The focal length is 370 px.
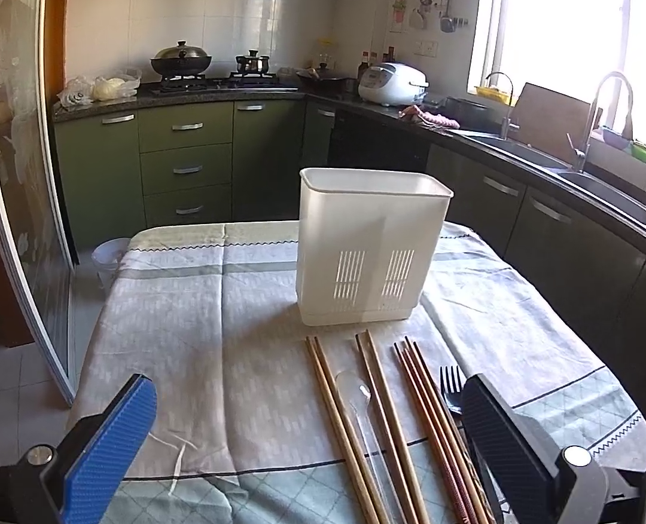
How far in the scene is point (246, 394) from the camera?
1.008 feet

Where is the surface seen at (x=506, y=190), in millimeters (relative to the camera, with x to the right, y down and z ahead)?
(538, -213, 972)

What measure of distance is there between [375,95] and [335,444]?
161.6cm

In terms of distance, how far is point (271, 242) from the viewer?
54.8 centimetres

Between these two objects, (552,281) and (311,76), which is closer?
(552,281)

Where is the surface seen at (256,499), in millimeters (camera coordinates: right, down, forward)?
(-47, 171, 223)

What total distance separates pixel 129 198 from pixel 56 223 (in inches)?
15.71

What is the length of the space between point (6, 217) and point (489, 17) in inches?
83.39

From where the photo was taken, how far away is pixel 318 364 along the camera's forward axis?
0.34 meters

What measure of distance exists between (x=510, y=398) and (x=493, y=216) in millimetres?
842

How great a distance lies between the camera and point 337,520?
0.21 metres

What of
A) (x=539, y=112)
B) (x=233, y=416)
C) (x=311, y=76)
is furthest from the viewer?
(x=311, y=76)

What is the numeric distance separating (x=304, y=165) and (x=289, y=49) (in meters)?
0.90

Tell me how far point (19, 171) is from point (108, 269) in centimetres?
63.3

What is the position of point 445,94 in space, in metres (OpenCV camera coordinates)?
(0.644, -0.874, 1.705)

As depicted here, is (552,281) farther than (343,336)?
Yes

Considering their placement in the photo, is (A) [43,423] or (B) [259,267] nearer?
(B) [259,267]

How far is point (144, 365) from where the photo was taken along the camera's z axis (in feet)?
1.04

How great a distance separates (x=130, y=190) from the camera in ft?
5.24

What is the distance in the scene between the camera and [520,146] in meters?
1.29

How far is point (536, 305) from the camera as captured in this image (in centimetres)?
47.6

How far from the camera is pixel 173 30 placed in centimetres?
171.0

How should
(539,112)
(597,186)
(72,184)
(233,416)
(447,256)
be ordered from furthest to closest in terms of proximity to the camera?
(72,184)
(539,112)
(597,186)
(447,256)
(233,416)
